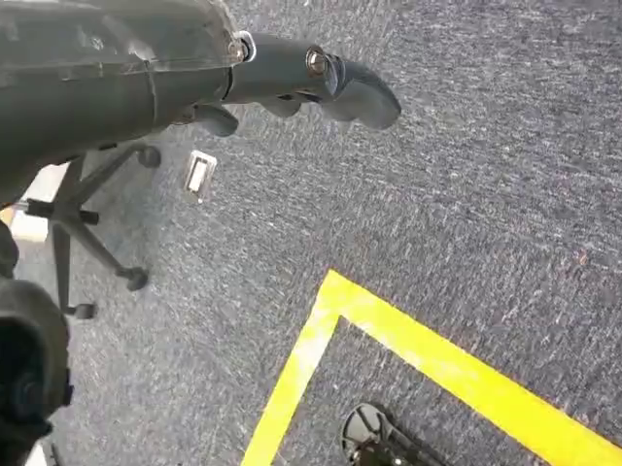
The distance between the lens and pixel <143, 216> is 111.4 centimeters.
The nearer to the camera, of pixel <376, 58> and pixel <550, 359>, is pixel <550, 359>.
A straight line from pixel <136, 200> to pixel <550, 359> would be 103.7 centimeters long.
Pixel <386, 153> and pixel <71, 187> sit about 87.3 centimeters from each other.
